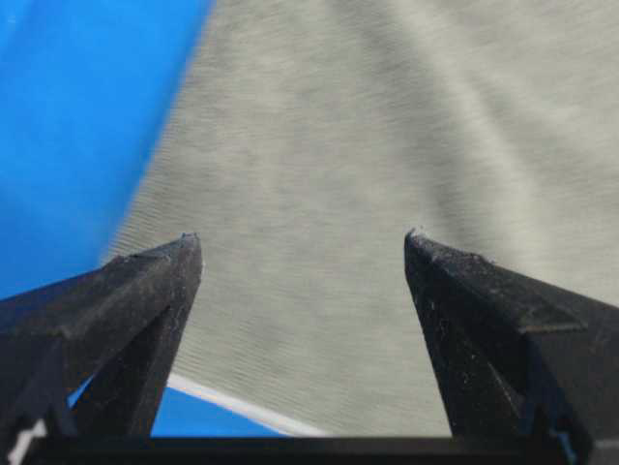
Work out how far the spot at pixel (397, 408) is from the camera's viewpoint.
(A) 16.8cm (B) 11.4cm (C) 24.7cm

(C)

What's the distance from my viewpoint to the spot at pixel (261, 21)?
(A) 44.9cm (B) 27.3cm

(B)

What's the z-distance of the spot at pixel (290, 403) from the camera?
(A) 16.1cm (B) 7.1cm (C) 24.2cm (D) 10.7cm

(C)

please estimate depth for the spot at pixel (213, 301)
(A) 14.2cm (B) 24.6cm

(B)

depth from camera for the spot at pixel (162, 174)
(A) 25.6cm (B) 15.7cm

(A)

depth of the spot at pixel (486, 104)
(A) 27.7cm (B) 18.5cm

(A)

